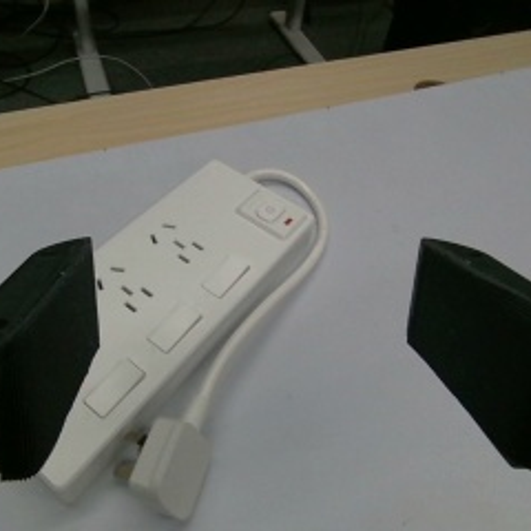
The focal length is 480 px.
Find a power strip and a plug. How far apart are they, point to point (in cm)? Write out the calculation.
Power strip: at (204, 253), depth ≈ 28.7 cm
Plug: at (167, 474), depth ≈ 20.2 cm
Offset across the image ≈ 9.6 cm
Depth offset = 28.7 − 20.2 = 8.5 cm
Distance = √(offset across the image² + depth offset²) = √(9.6² + 8.5²) = 12.8 cm
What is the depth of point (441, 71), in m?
0.520
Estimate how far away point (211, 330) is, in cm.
25.6
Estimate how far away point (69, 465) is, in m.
0.211
